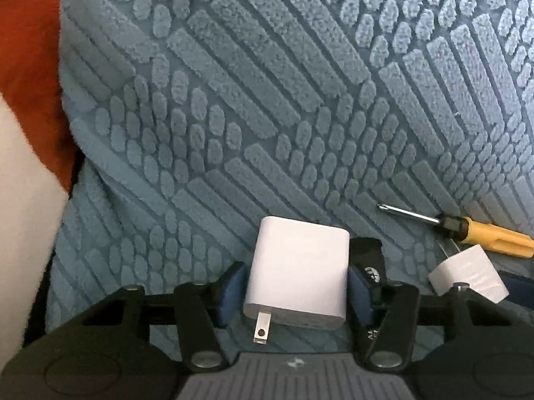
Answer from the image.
Question: The white charger — how wide is it in reality? A rough figure will do.
Answer: approx. 45 mm

Question: Which is the more faraway one, the blue textured cloth or the white charger?
Answer: the white charger

